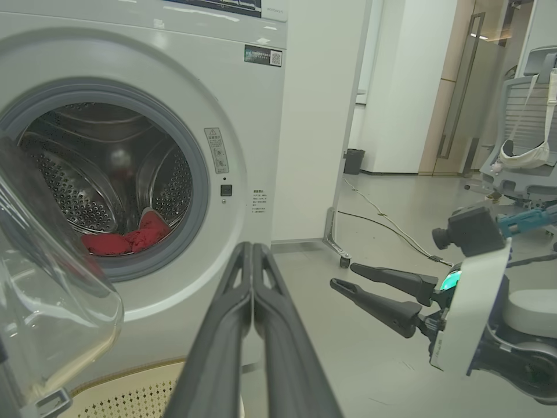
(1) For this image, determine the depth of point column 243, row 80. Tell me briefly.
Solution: Roughly 0.44 metres from the viewpoint.
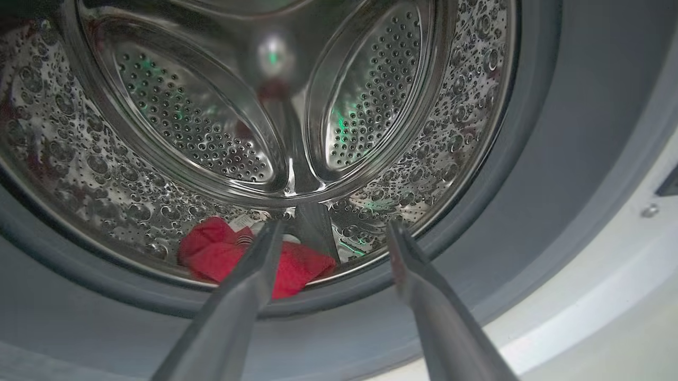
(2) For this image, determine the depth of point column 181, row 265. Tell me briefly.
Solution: Roughly 0.20 metres from the viewpoint.
